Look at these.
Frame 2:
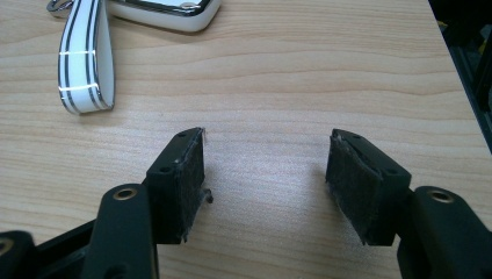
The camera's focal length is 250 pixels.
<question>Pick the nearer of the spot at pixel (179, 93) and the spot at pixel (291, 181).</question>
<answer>the spot at pixel (291, 181)</answer>
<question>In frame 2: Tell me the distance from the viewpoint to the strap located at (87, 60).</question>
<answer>around 11.4 cm</answer>
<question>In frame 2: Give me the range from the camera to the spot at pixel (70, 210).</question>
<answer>around 10.1 cm</answer>
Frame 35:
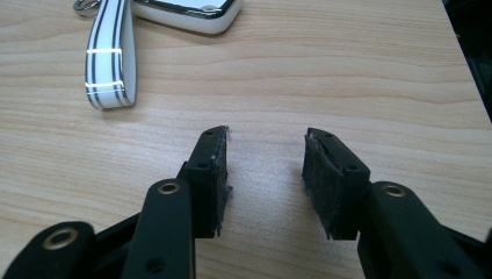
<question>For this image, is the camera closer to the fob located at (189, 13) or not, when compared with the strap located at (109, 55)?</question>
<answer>no</answer>
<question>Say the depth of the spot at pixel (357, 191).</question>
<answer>around 6.9 cm</answer>
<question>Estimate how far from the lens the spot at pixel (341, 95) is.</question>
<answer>around 13.4 cm</answer>
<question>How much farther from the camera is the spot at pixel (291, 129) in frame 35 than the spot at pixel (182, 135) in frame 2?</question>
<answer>3.3 cm</answer>
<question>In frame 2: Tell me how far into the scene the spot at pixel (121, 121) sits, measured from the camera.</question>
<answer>around 12.1 cm</answer>
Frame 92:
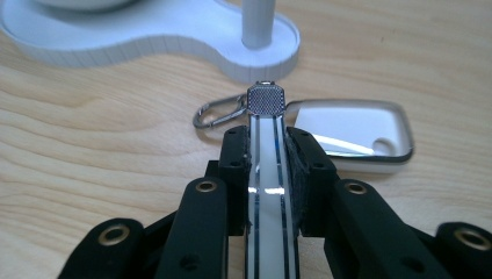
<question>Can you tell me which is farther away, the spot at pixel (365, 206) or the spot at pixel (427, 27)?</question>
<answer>the spot at pixel (427, 27)</answer>
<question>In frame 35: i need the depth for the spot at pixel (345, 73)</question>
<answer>around 14.2 cm</answer>
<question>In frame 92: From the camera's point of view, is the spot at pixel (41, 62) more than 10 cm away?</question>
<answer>yes</answer>
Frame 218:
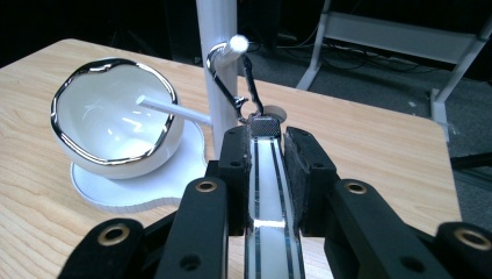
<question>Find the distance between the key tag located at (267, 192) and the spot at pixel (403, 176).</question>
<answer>around 30.1 cm</answer>
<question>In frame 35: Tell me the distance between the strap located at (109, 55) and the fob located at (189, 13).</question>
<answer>around 5.3 cm</answer>
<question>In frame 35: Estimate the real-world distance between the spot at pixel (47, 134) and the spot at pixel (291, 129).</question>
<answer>around 11.8 cm</answer>
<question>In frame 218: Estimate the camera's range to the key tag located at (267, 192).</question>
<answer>around 8.6 cm</answer>
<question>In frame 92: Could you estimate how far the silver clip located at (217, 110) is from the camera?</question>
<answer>around 15.7 cm</answer>
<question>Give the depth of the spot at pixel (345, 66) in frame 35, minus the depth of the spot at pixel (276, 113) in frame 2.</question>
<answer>2.1 cm</answer>
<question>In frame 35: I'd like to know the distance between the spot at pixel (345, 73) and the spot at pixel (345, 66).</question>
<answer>around 0.6 cm</answer>
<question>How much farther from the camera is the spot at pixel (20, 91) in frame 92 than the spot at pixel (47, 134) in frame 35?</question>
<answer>4.7 cm</answer>
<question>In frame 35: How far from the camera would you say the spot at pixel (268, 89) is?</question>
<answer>around 13.5 cm</answer>
